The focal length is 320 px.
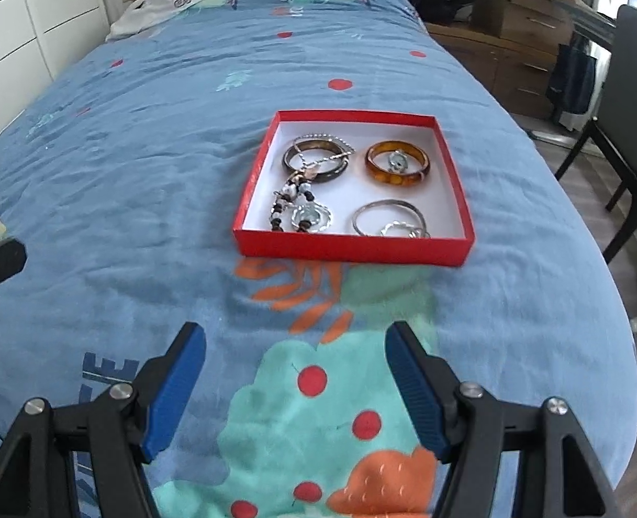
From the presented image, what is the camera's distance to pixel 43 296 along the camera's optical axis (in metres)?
0.260

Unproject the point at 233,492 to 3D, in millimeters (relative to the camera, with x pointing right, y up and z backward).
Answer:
(-55, -165, -177)

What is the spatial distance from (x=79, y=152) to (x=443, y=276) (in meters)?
0.561

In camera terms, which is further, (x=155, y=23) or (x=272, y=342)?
(x=155, y=23)

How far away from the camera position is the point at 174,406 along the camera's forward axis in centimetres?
7.8

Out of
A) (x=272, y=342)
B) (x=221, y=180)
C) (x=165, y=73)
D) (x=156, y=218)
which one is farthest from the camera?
(x=165, y=73)

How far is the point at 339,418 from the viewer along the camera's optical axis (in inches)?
7.97

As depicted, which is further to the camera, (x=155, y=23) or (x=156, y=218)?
(x=155, y=23)

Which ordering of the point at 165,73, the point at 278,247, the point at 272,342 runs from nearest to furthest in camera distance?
1. the point at 272,342
2. the point at 278,247
3. the point at 165,73

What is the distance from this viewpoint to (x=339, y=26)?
0.767m

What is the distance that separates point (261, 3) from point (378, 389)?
1418 millimetres

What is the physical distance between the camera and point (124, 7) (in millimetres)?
1290

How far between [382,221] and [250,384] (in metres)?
0.191

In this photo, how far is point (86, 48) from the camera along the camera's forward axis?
1213 millimetres

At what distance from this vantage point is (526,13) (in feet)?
3.183

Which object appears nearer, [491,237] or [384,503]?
[384,503]

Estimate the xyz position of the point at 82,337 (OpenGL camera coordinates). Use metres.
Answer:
(-0.218, -0.078, -0.235)

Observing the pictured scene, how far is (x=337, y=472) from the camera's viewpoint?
0.596 ft

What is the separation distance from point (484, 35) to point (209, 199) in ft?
5.286

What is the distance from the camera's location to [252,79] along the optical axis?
1.715ft

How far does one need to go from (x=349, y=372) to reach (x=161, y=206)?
0.851 feet

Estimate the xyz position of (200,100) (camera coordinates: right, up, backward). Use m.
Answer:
(-0.200, 0.271, -0.479)

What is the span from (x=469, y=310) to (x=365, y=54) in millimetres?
611
